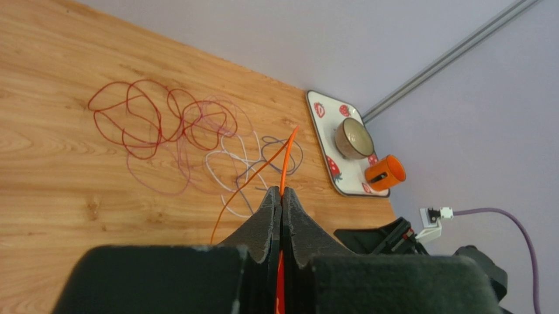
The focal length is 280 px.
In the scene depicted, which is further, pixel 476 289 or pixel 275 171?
pixel 275 171

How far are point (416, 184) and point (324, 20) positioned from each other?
56.6cm

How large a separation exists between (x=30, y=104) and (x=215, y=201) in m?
0.311

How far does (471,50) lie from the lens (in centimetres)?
82.4

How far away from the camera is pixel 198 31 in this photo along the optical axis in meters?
0.647

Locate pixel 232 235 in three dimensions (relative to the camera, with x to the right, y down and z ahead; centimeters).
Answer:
(-1.5, 2.3, 8.6)

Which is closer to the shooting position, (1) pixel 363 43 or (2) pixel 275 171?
(2) pixel 275 171

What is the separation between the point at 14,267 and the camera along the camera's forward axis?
321 mm

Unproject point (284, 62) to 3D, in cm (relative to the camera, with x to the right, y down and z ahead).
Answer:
(0.4, -26.7, 77.9)

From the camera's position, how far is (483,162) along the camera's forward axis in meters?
0.758

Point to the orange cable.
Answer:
(287, 157)

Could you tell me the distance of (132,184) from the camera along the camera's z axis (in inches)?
17.46

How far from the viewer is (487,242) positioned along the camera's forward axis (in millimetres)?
724

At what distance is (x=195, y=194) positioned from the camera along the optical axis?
0.501m

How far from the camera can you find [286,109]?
2.590ft

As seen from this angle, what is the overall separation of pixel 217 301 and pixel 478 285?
1.11 inches

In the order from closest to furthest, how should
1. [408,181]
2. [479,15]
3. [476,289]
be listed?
[476,289], [479,15], [408,181]

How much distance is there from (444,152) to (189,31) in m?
0.773
